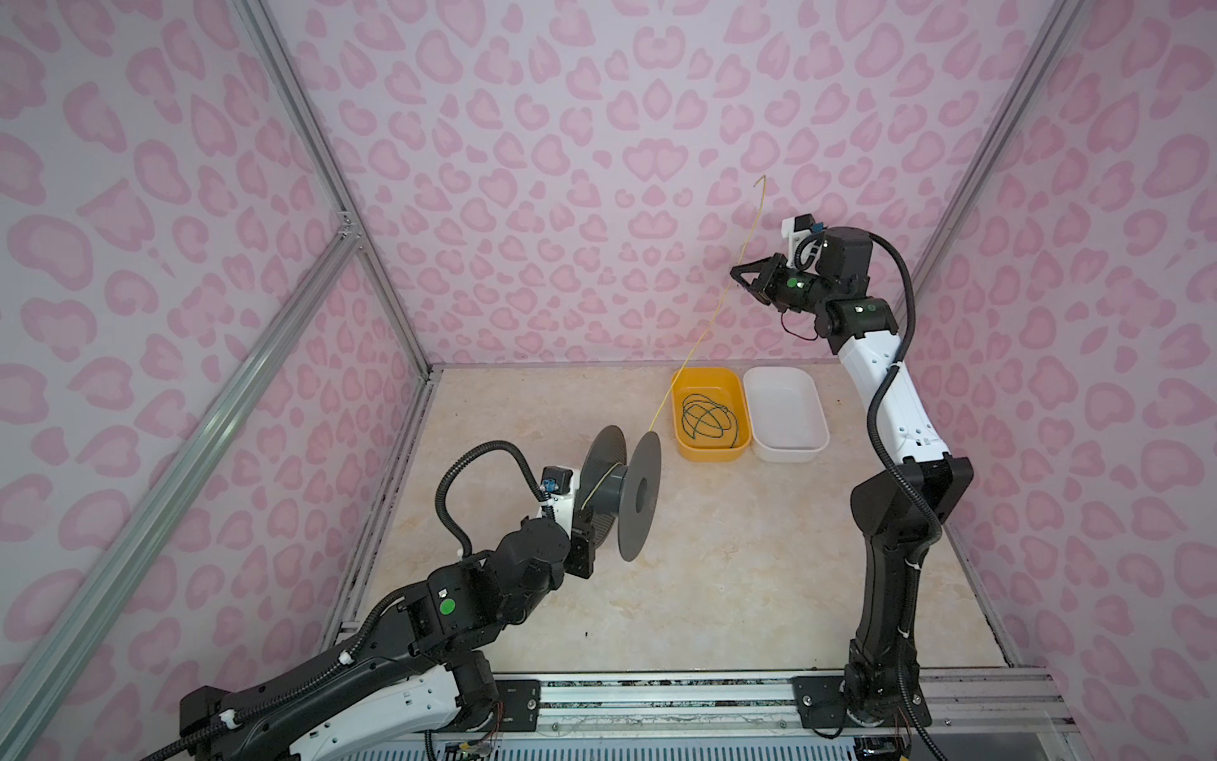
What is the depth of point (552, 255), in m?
1.029
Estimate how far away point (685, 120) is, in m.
0.841
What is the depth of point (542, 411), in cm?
114.7
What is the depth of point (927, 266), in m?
1.024
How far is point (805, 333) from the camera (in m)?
1.201
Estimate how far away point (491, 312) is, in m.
1.143
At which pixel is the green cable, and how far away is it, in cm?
(703, 415), 110.8 cm
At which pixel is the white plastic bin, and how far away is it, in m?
(782, 400), 1.186 m
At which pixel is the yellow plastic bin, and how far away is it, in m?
(711, 420), 1.118 m
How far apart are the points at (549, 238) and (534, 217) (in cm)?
5.5
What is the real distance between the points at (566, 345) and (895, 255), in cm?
75.8
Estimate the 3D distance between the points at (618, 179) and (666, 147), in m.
0.108
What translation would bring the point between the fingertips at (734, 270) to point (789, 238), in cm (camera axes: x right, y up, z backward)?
7.0, 2.9, 7.4
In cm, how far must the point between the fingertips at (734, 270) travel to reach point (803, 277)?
13.7
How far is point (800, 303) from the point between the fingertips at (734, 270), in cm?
15.0
